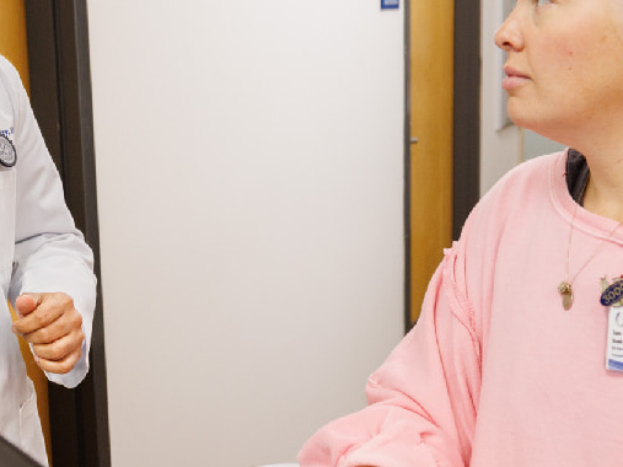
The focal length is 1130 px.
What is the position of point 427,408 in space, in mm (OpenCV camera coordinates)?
(128, 197, 1300)

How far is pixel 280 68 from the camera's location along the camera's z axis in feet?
10.3

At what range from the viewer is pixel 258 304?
10.3 feet

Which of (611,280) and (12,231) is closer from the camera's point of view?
(611,280)

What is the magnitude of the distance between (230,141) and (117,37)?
1.81ft

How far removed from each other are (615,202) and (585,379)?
20 cm

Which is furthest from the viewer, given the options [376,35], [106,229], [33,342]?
[376,35]

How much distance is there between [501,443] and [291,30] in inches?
84.1

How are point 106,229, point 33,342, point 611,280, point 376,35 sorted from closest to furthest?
point 611,280 < point 33,342 < point 106,229 < point 376,35

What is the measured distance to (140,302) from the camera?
8.60 ft

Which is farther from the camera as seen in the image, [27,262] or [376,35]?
[376,35]

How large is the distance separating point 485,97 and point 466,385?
362 cm

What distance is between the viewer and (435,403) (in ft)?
4.27

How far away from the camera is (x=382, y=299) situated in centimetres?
405

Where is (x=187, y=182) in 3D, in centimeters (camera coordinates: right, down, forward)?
(-31, -13, 275)

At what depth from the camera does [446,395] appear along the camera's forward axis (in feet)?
4.28

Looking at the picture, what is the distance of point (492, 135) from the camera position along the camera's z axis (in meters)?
4.93

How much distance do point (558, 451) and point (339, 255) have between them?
2.48 metres

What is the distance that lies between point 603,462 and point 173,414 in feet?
5.86

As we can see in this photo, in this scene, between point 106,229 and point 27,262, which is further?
point 106,229

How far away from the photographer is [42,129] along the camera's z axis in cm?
238

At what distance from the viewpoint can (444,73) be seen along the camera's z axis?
4.55 m

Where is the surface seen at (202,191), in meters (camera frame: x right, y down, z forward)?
(-0.28, -0.11, 2.81)
